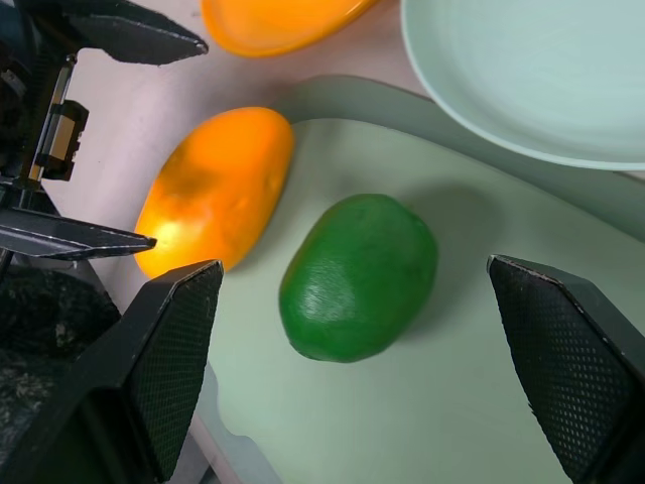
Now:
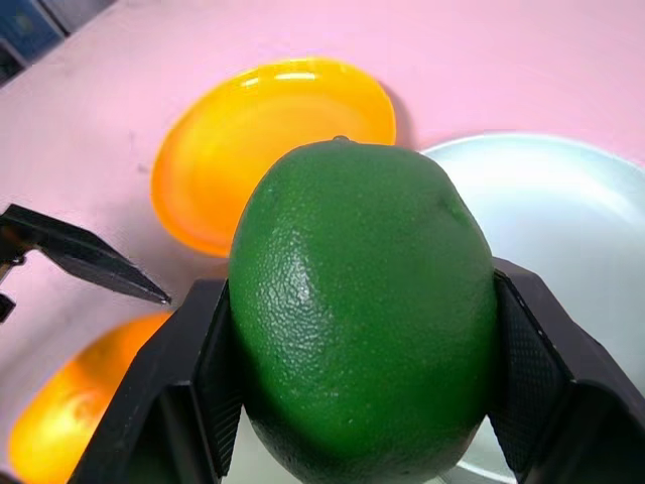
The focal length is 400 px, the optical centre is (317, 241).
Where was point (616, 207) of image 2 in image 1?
out of view
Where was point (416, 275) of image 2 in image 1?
moved
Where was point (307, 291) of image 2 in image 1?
moved
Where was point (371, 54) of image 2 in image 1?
out of view
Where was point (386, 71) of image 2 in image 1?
out of view
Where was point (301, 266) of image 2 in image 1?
moved
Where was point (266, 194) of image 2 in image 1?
moved
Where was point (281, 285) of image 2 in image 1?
moved
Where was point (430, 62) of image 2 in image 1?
out of view
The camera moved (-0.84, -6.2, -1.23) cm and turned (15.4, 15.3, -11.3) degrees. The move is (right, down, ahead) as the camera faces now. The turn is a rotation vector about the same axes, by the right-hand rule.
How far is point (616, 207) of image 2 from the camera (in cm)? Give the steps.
Match in image 1: out of view, so can't triangulate
Estimated depth ~ 21.4 cm
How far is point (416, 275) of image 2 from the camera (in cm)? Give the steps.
Match in image 1: it moved, so can't triangulate
Estimated depth ~ 6.8 cm
